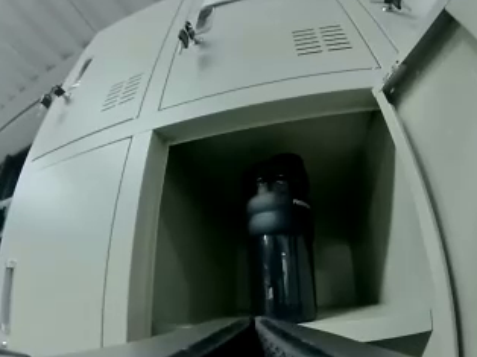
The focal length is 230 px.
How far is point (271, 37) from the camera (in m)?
0.277
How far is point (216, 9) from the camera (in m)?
0.355
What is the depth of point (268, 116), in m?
0.241
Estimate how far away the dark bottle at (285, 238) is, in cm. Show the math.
Real size ≈ 7.6 cm
Opposite edges: (248, 241), (313, 237)
Apparent size = √((313 − 248)² + (241 − 237)²) = 65 px
Depth = focal length × real size / apparent size = 230 × 7.6 / 65 = 26.9 cm
